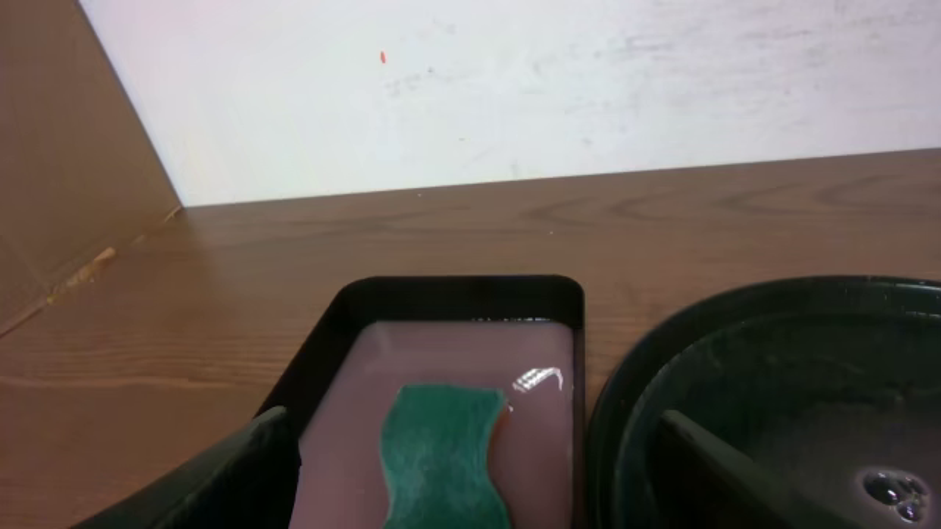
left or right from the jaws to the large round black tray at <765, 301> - Right.
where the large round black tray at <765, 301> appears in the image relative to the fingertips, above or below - Above.
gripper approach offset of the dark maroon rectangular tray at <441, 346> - 23.0cm.
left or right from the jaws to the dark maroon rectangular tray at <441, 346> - Left.
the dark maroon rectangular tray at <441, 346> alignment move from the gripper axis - 2.4cm to the left and 14.4cm down.
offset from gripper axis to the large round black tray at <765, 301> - 20.9cm to the right and 10.1cm down.
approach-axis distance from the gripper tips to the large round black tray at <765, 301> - 22.3cm.
